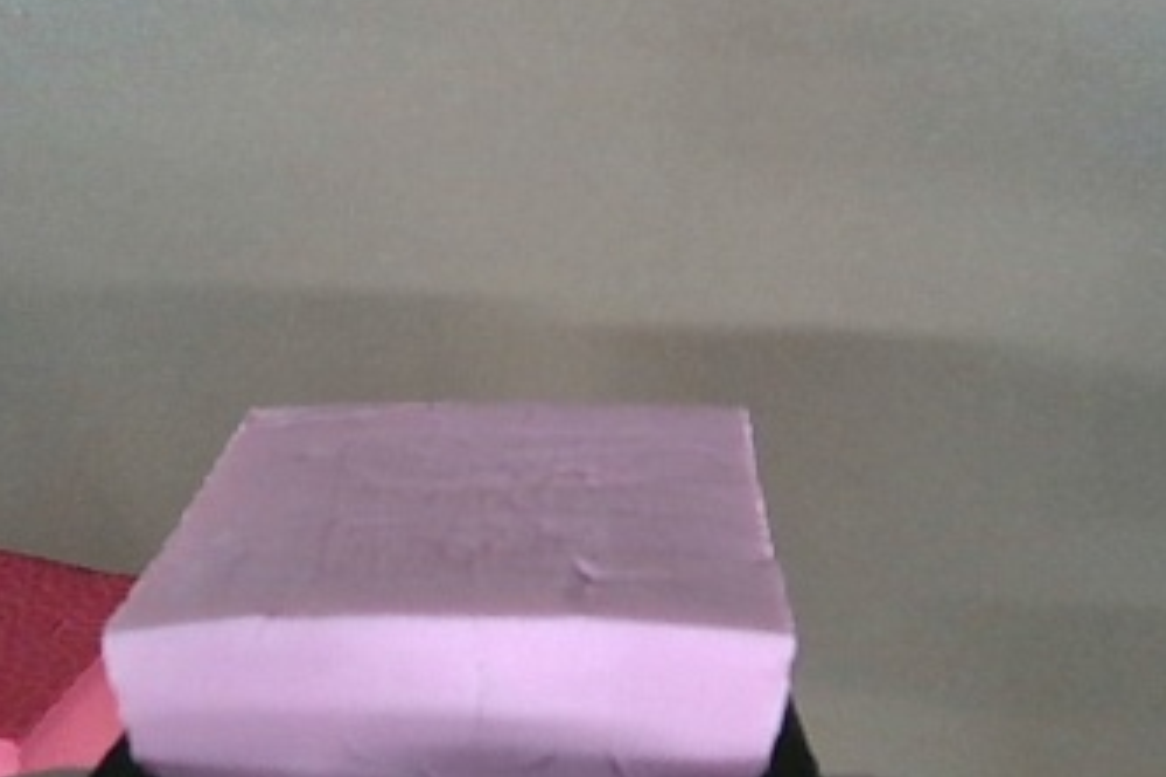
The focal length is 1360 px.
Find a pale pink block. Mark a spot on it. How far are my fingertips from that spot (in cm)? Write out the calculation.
Where the fingertips would meet: at (479, 751), depth ≈ 16.4 cm
Pale pink block: at (463, 652), depth ≈ 12.2 cm
Ahead = object depth - fingertip depth = 12.2 - 16.4 = -4.2 cm
Right of the fingertips ≈ 0.1 cm
Down from the fingertips ≈ -2.5 cm
Total distance = √(ahead² + right² + down²) = √((-4.2)² + 0.1² + (-2.5)²) = 4.9 cm
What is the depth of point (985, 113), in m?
0.238
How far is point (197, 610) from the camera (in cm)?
12.4
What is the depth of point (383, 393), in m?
0.256
